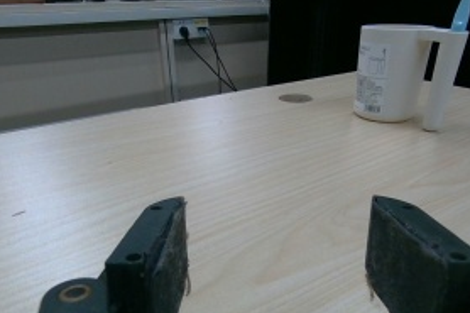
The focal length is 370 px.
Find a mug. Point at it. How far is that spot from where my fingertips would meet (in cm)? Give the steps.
Where the fingertips would meet: pixel (280, 220), depth ≈ 11.4 cm
Mug: pixel (391, 71), depth ≈ 38.2 cm
Forward = object depth - fingertip depth = 38.2 - 11.4 = 26.8 cm
Right of the fingertips ≈ 13.9 cm
Down from the fingertips ≈ -13.8 cm
Total distance = √(forward² + right² + down²) = √(26.8² + 13.9² + (-13.8)²) = 33.2 cm
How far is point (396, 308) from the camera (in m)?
0.085
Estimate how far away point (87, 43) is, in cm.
138.2
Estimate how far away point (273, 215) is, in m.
0.246
